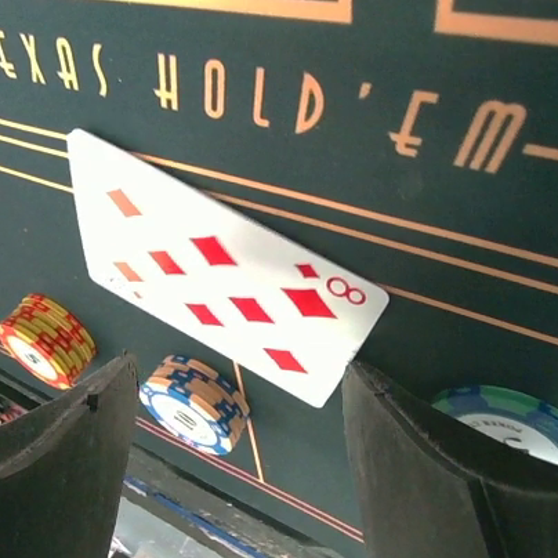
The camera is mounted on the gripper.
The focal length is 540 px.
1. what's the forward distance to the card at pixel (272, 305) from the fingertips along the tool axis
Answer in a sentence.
Only counting the approach direction, the card at pixel (272, 305) is forward of the fingertip plane by 11 mm.
